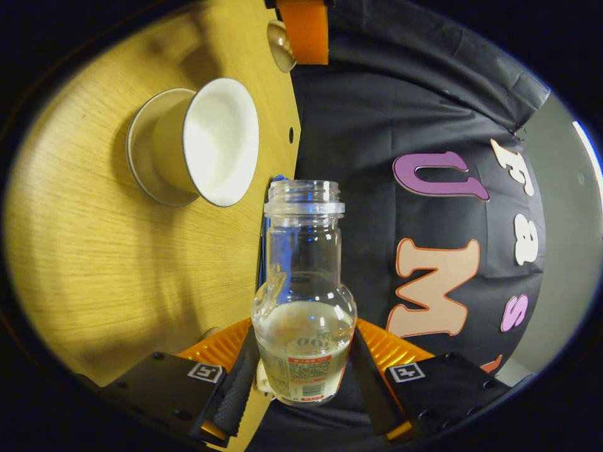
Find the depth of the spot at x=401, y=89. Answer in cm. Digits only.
65.3
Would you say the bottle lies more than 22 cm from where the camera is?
no
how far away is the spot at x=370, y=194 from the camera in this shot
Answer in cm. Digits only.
59.7
